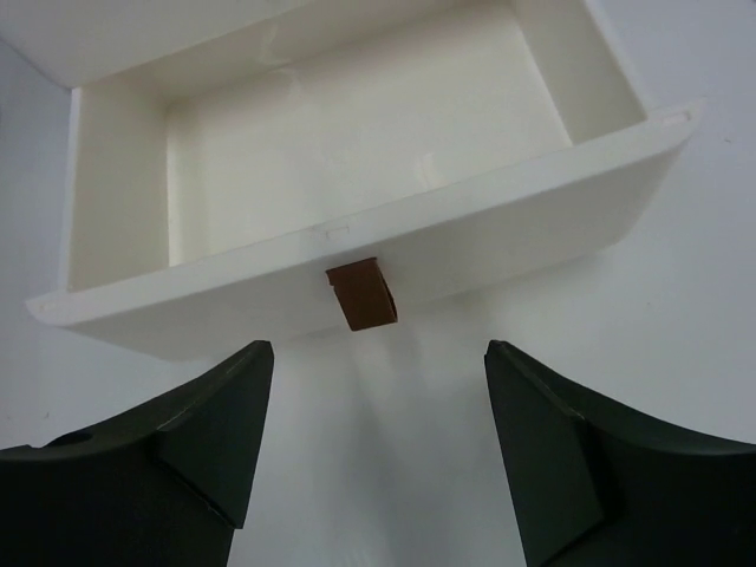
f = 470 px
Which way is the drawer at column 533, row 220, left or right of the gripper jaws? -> right
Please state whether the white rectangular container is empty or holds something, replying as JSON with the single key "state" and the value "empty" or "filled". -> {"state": "empty"}
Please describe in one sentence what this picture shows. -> The picture shows a white, drawer-like rectangular container with nothing inside and a small brown piece on its front, viewed from above between two dark gripper fingers.
